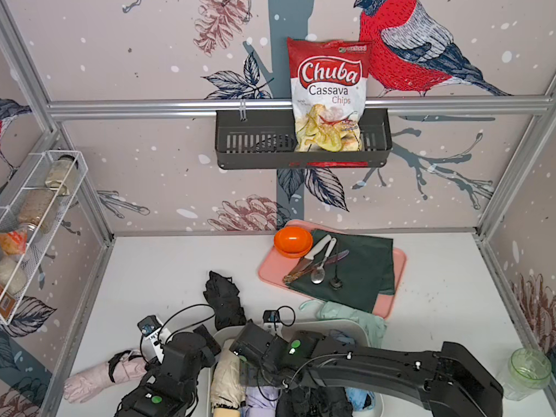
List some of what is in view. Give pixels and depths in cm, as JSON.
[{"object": "pink plastic tray", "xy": [310, 228], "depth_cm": 122.9}, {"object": "gold handled knife", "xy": [304, 263], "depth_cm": 115.6}, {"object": "white wire spice rack", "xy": [27, 223], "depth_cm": 76.5}, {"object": "orange plastic bowl", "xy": [291, 241], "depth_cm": 116.6}, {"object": "dark green cloth napkin", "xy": [352, 270], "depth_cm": 111.9}, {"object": "silver spoon", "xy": [318, 275], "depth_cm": 112.1}]
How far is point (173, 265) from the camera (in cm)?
115.4
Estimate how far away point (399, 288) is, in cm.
108.8
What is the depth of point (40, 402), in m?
0.94
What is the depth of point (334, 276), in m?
1.11
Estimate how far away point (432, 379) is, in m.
0.49
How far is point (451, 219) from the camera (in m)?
1.25
